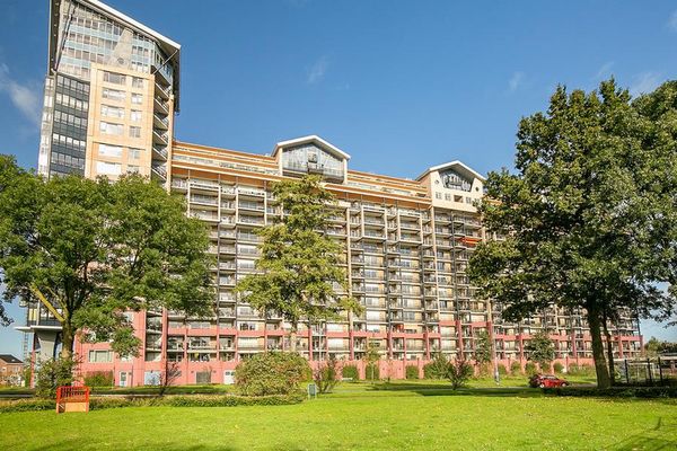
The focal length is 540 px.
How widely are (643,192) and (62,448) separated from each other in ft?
95.1

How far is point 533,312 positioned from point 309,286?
16439mm

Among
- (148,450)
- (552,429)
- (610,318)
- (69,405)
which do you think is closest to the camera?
(148,450)

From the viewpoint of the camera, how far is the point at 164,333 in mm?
79125

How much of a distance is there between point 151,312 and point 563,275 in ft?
202

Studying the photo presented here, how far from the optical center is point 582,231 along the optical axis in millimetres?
31891

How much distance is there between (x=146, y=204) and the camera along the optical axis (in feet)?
120

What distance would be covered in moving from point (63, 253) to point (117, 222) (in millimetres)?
4263

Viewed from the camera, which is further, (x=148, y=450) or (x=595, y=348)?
(x=595, y=348)

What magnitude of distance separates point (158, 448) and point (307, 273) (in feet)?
91.1

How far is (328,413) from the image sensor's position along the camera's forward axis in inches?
998

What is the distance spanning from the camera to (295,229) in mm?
44656

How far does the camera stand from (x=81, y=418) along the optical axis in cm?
2394

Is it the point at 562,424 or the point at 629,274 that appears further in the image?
the point at 629,274

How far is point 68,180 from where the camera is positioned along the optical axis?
36.5 metres

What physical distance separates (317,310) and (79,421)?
2224 centimetres

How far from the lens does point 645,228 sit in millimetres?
28141

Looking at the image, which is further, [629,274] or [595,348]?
[595,348]

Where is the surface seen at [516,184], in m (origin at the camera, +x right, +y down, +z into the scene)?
(11.97, -2.77, 36.38)

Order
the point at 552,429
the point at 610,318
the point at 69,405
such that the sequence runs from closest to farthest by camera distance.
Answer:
1. the point at 552,429
2. the point at 69,405
3. the point at 610,318

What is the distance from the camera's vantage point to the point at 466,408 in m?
26.0

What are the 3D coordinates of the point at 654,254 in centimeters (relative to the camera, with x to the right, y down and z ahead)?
(1662, 151, 2836)

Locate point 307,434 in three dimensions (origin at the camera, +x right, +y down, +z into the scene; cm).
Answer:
(-102, 688, 1775)
